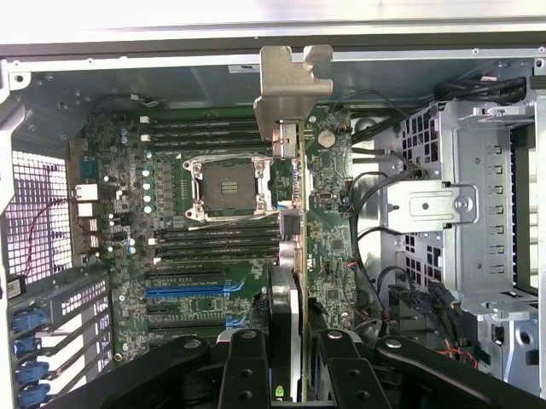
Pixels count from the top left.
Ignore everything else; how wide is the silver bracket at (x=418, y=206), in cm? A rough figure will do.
5
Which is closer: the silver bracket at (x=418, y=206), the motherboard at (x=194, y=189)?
silver bracket
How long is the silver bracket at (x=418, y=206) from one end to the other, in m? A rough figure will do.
0.09
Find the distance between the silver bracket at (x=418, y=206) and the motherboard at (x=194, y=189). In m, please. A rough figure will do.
0.23
